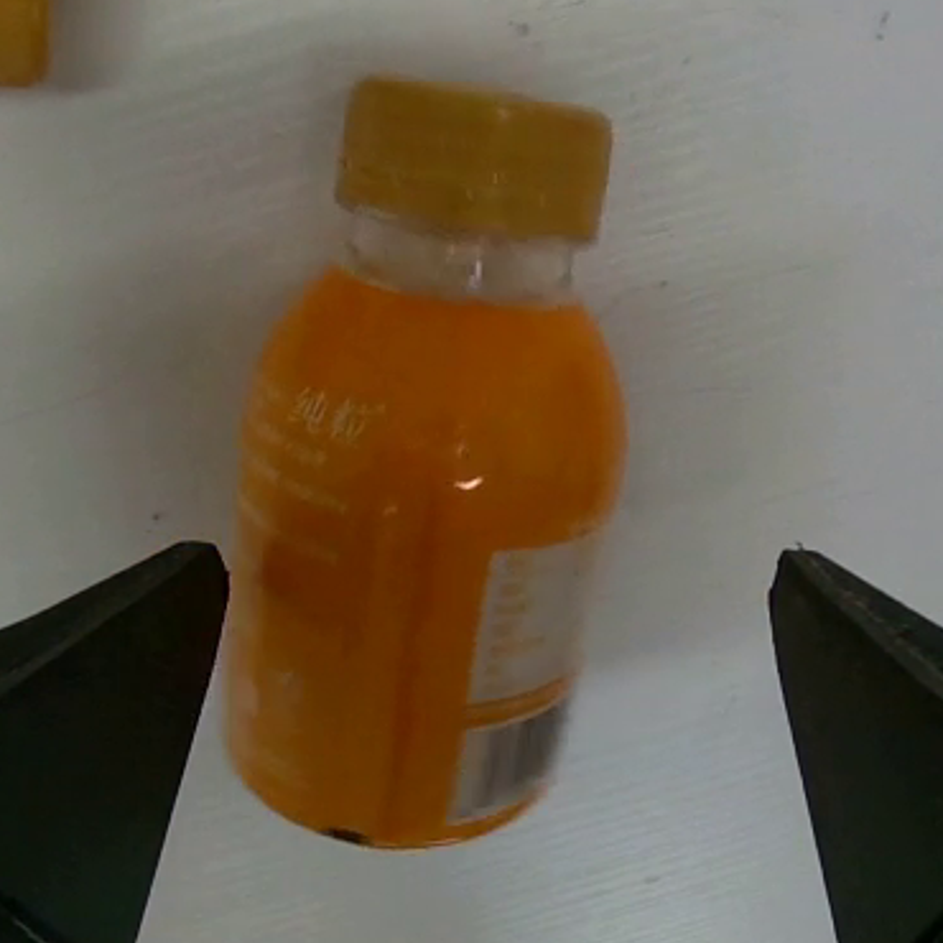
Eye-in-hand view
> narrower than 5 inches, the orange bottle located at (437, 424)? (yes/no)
Yes
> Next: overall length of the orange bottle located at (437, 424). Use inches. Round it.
4 inches
